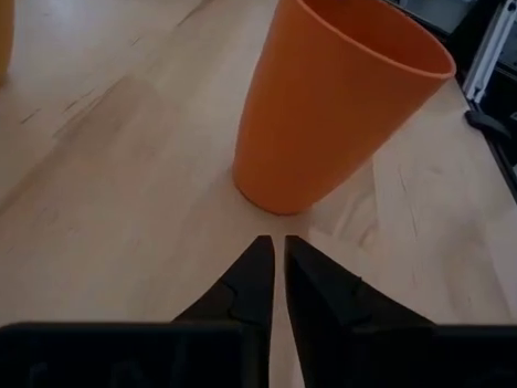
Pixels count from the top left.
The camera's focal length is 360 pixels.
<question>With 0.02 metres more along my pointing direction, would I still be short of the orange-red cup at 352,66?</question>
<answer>yes</answer>
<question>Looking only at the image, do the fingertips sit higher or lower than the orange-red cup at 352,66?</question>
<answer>lower</answer>
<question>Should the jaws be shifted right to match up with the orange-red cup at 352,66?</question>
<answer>yes</answer>
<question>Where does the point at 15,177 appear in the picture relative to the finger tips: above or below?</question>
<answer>above</answer>
